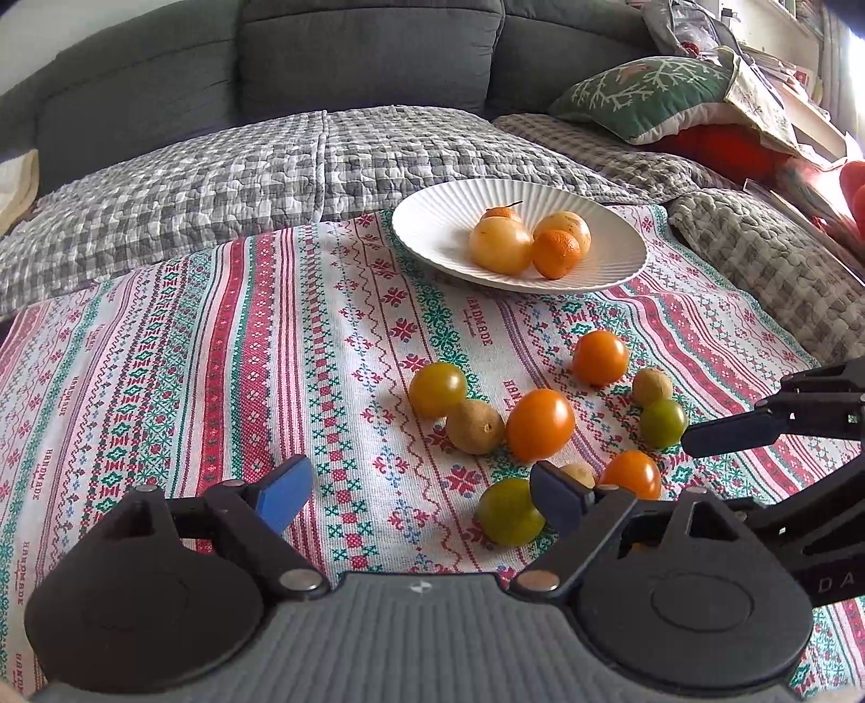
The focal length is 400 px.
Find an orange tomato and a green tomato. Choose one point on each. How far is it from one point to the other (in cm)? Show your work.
Orange tomato: at (539, 428), depth ≈ 18.2 cm
Green tomato: at (662, 420), depth ≈ 18.7 cm
Gap in the image plane ≈ 7.4 cm
Depth gap = 18.7 - 18.2 = 0.5 cm
Distance = sqrt(gap in the image plane^2 + depth gap^2) = sqrt(7.4^2 + 0.5^2) = 7.4 cm
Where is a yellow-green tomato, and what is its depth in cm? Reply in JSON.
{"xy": [506, 514], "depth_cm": 15.5}
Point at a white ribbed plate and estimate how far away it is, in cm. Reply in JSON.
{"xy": [433, 220], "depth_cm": 34.1}
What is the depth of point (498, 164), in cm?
41.0
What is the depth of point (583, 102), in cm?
57.1
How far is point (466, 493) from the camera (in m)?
0.18
